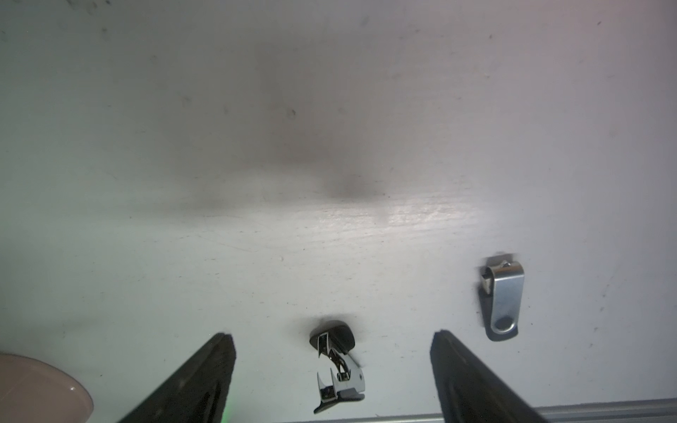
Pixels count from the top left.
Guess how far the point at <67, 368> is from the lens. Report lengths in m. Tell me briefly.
The point at <67, 368> is at a depth of 0.179 meters.
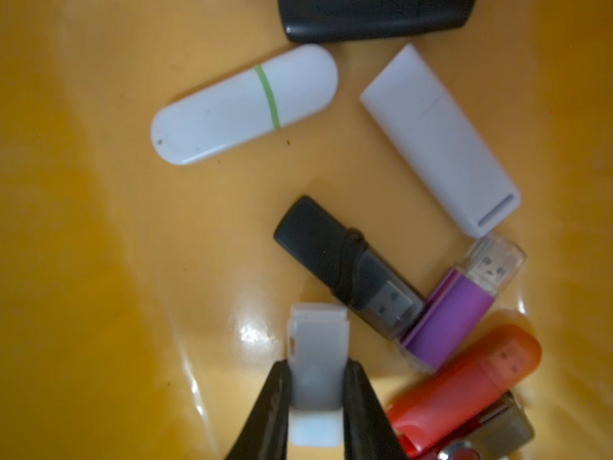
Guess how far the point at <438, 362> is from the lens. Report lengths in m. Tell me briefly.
The point at <438, 362> is at a depth of 0.090 meters.
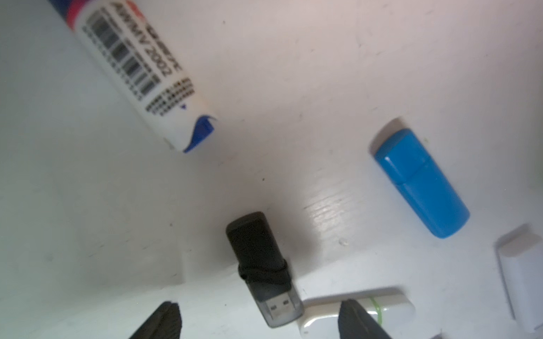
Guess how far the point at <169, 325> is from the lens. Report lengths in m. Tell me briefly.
The point at <169, 325> is at a depth of 0.083 meters.
